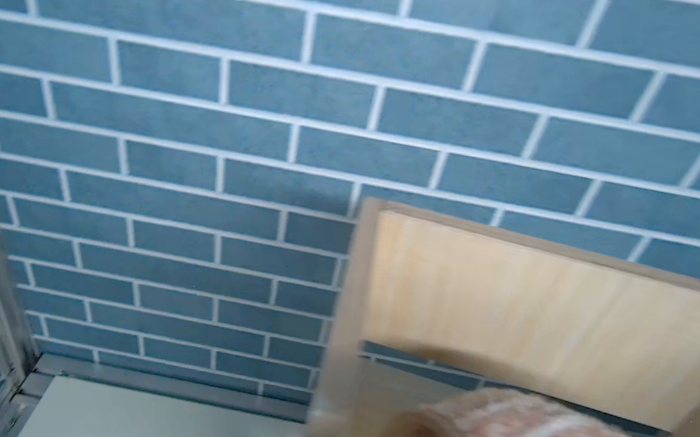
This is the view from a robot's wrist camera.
Q1. Which of point (20, 260) and point (498, 337) is the camera farther from? Tell me briefly.
A1. That would be point (20, 260).

Q2. Which of point (453, 170) and point (427, 15) is the camera farther from? Tell me briefly.
A2. That would be point (453, 170).

Q3. Which of point (127, 254) and point (54, 75) is the camera farther from? Tell me briefly.
A3. That would be point (127, 254).

Q4. Could you estimate how far point (620, 147) is from the camera? Tell me briefly.
A4. 37.7 centimetres, roughly.

Q5. Say how far point (453, 170) is from point (620, 147). Tell me briefly.
A5. Approximately 12.4 centimetres.

Q6. Please estimate how far point (54, 75) lies from point (127, 254). Tell me briefly.
A6. roughly 18.3 centimetres

